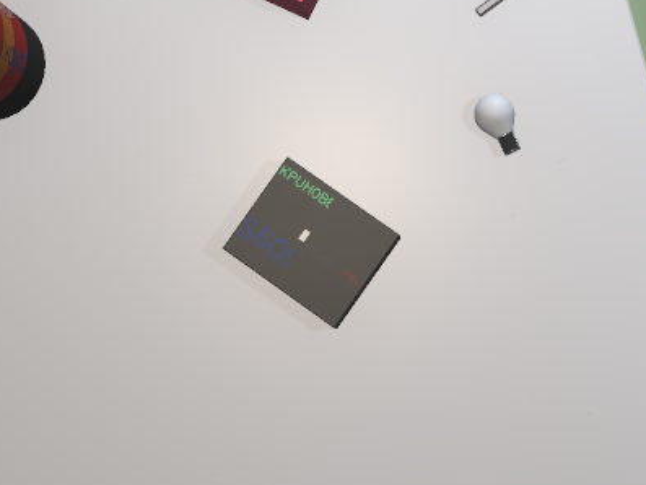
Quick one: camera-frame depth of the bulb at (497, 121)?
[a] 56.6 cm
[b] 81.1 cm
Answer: b
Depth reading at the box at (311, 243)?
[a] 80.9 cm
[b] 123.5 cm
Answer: a
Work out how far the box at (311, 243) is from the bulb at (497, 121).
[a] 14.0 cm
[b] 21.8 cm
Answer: a
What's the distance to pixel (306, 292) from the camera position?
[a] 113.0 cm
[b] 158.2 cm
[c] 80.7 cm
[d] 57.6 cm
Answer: c
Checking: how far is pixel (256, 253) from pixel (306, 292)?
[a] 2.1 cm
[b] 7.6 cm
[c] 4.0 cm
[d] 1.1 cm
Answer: c
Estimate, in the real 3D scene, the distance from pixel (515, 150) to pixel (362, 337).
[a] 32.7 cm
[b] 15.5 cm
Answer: b
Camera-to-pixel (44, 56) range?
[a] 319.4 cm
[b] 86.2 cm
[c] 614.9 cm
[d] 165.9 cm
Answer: b
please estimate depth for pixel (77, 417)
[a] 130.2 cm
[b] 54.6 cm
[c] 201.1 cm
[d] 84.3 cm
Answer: d
